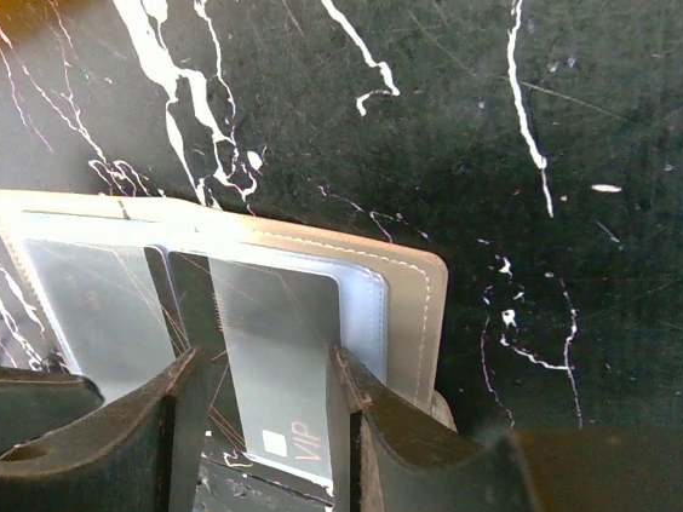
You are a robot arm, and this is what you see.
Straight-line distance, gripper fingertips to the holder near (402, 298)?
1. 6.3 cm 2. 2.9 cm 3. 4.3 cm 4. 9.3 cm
3
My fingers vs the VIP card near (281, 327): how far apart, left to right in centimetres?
Right 0.5 cm
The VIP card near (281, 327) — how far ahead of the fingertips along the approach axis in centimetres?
1.2 cm
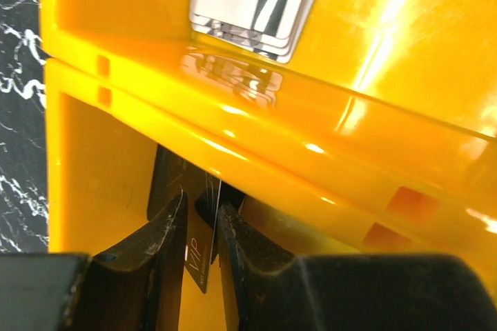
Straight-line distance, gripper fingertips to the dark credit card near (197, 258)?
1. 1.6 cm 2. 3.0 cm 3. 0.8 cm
2
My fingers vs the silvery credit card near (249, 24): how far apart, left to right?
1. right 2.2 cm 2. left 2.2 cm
1
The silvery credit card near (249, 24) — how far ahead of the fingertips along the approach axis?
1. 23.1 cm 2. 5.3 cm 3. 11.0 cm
2
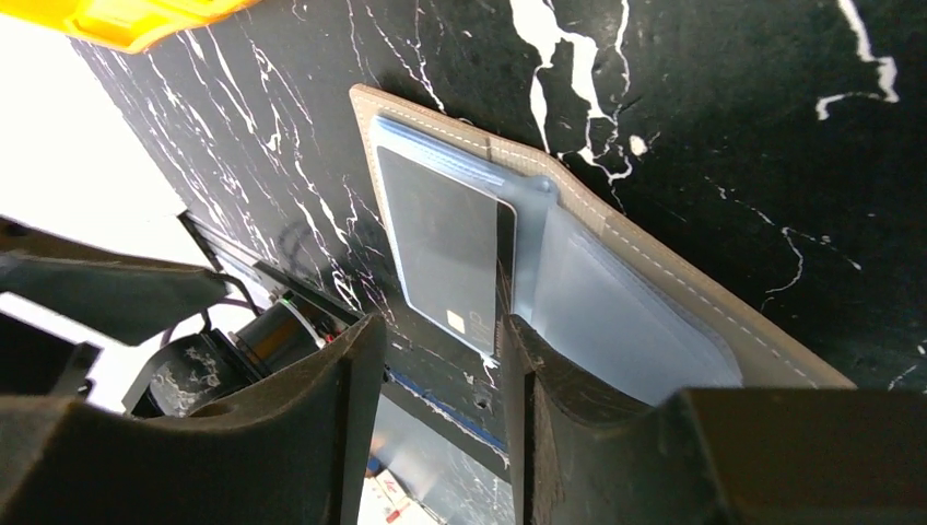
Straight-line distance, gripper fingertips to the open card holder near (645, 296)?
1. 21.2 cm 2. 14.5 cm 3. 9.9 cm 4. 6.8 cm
4
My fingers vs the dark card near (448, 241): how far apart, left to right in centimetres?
Right 0.3 cm
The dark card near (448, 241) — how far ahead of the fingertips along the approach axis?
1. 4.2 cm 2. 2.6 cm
2
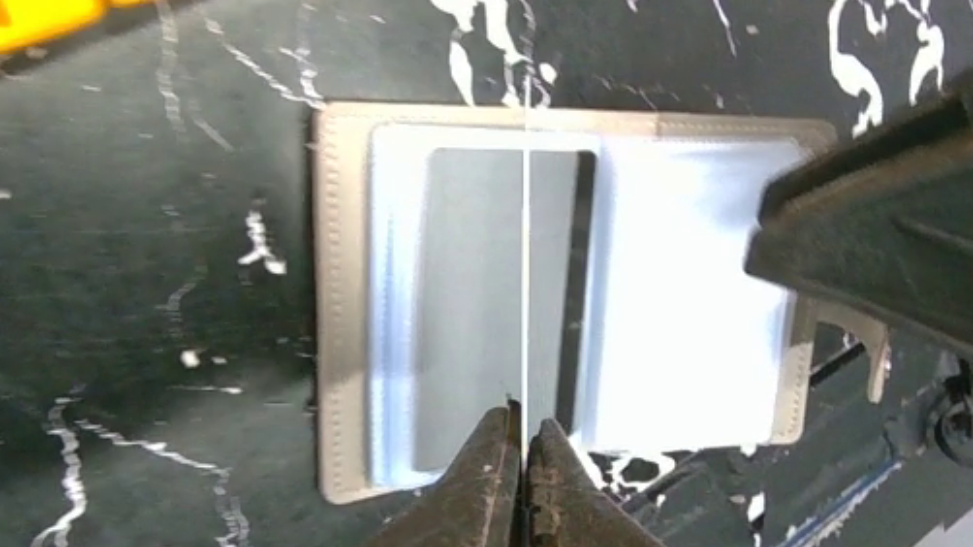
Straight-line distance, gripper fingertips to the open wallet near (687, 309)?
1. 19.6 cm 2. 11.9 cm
2
